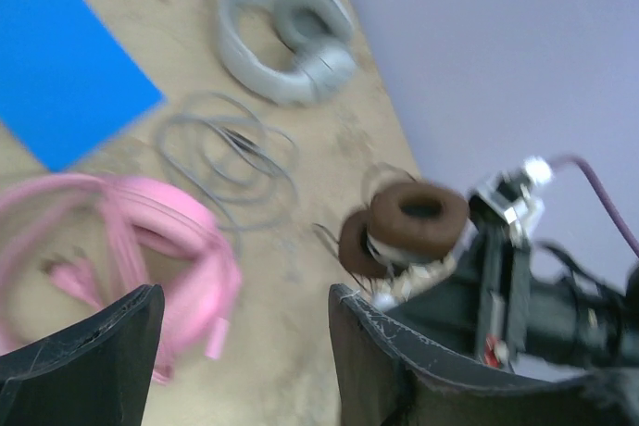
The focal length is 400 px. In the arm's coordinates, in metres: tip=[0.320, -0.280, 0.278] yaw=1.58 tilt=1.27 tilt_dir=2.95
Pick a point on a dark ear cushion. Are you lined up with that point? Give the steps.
Dark ear cushion: pixel (425, 235)
Where the gripper would land if lowered vertically: (97, 347)
Gap right in the picture ≈ 0.176 m
Gap up in the picture ≈ 0.071 m
Picture right, in the arm's axes = (cos(yaw), sin(yaw)) = (cos(1.58), sin(1.58)) = (-0.009, 1.000)
Picture up, in the arm's axes = (-sin(yaw), cos(yaw)) = (-1.000, -0.009)
Move = gap right × picture right + gap up × picture up = 0.176 × (-0.009, 1.000) + 0.071 × (-1.000, -0.009) = (-0.073, 0.175) m
Target = tip + move = (0.320, -0.280) + (-0.073, 0.175) = (0.247, -0.105) m
Length of the move = √((-0.073)² + 0.175²) = 0.190 m
Lined up (within 0.02 m)? 0.190 ≥ 0.02, so no
